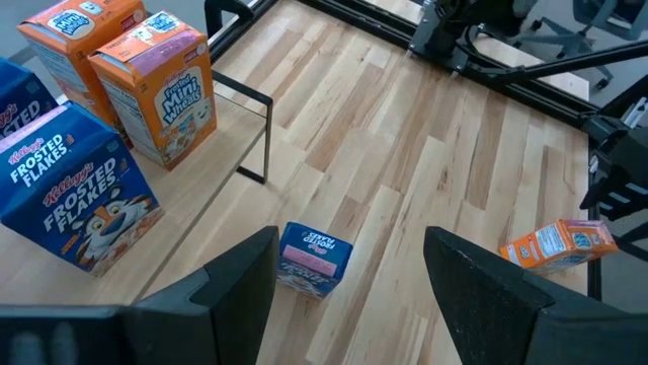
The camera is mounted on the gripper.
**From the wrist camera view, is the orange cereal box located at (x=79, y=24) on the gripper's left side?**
Yes.

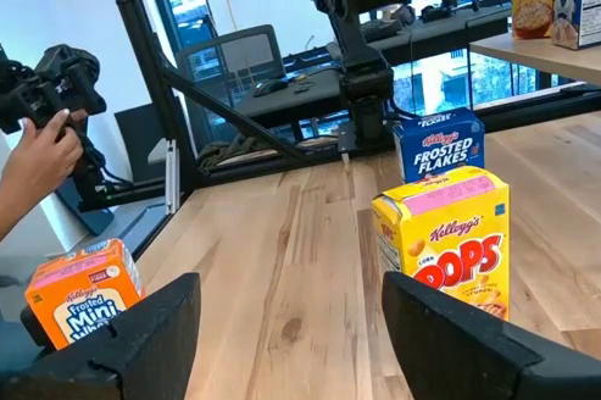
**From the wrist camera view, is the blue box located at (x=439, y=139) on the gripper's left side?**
No.

